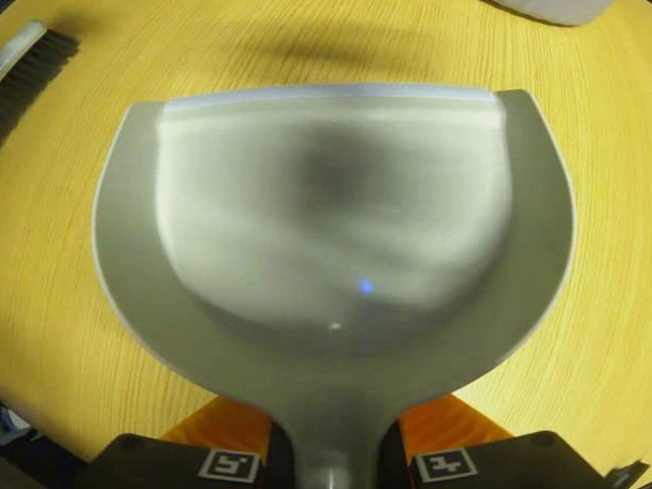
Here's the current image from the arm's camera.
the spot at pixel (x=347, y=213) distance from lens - 15.5 cm
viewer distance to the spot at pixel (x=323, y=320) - 14.9 cm
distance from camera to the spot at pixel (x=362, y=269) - 15.2 cm
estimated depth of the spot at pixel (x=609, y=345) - 14.8 cm
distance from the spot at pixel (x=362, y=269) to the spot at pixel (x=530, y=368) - 11.3 cm
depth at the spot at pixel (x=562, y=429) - 14.3 cm
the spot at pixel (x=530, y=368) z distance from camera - 15.1 cm
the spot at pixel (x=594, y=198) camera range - 16.2 cm
